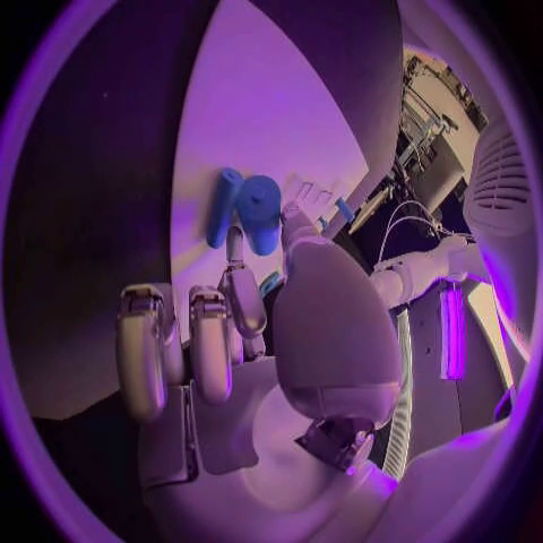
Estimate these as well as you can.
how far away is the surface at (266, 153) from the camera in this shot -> Approximately 10.1 cm.
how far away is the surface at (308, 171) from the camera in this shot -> Approximately 15.0 cm.
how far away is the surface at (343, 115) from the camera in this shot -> Approximately 11.2 cm.
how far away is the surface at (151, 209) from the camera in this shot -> Approximately 7.6 cm.
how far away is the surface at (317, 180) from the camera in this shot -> Approximately 17.4 cm.
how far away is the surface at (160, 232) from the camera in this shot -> Approximately 9.2 cm.
